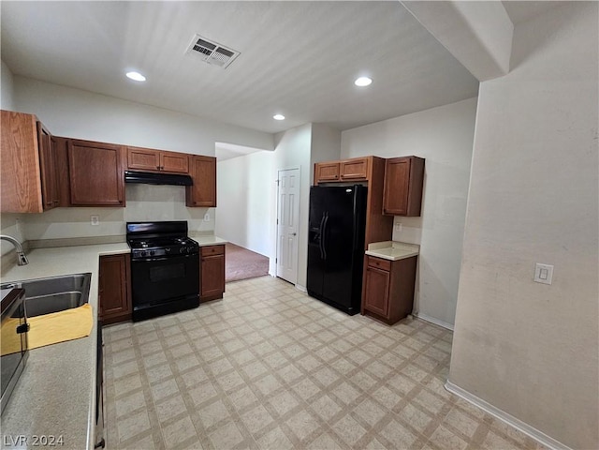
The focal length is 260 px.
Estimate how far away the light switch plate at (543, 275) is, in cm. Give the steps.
Opposite edges: (545, 264), (542, 283)
Real size ≈ 12.9 cm
Size in the image = √((545 − 542)² + (283 − 264)²) = 19 px
Depth = focal length × real size ÷ size in the image = 260 × 12.9 ÷ 19 = 176.5 cm
